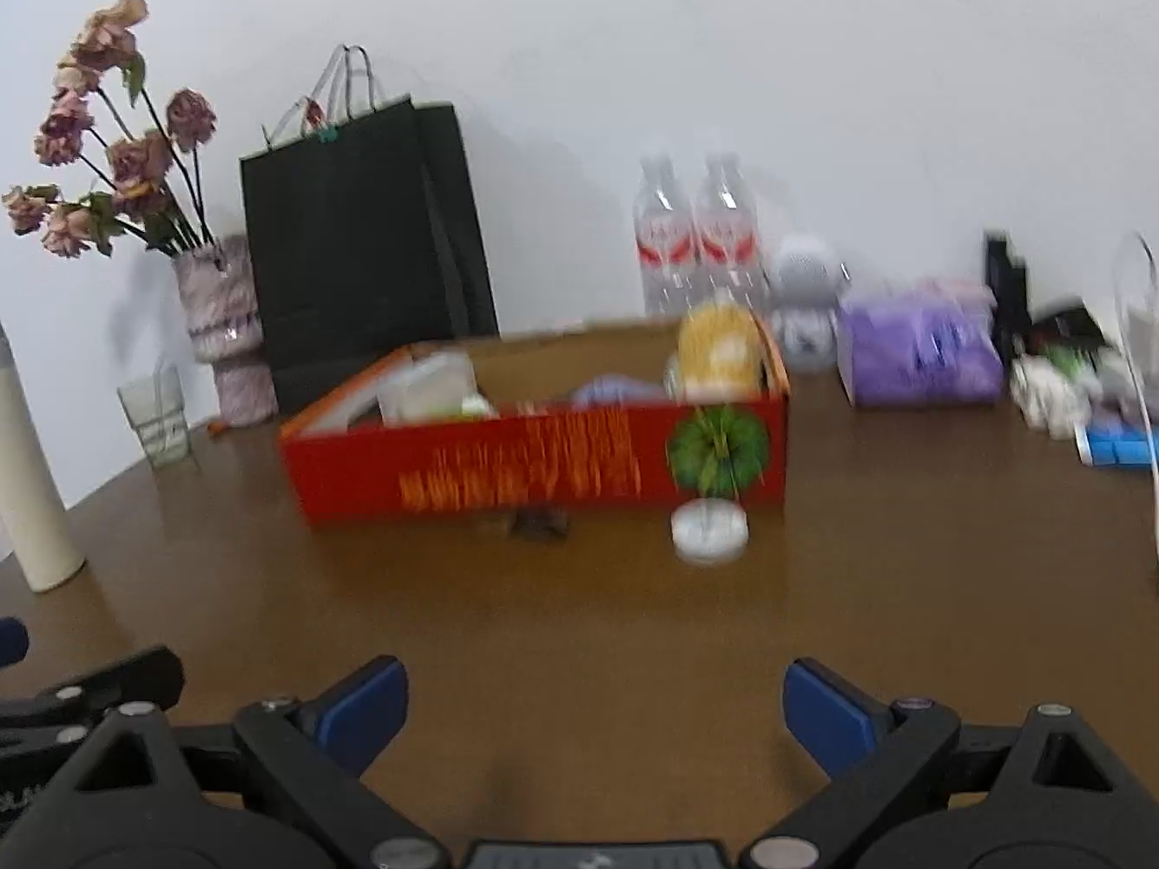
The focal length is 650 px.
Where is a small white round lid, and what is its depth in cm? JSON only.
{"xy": [710, 532], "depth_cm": 33.7}
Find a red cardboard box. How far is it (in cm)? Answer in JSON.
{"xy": [541, 463], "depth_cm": 37.6}
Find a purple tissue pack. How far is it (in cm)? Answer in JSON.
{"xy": [918, 352], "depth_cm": 47.1}
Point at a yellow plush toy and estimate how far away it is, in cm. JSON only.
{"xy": [719, 348], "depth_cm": 40.4}
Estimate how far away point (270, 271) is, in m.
0.634
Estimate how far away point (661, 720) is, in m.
0.238
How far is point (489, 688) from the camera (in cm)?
26.6
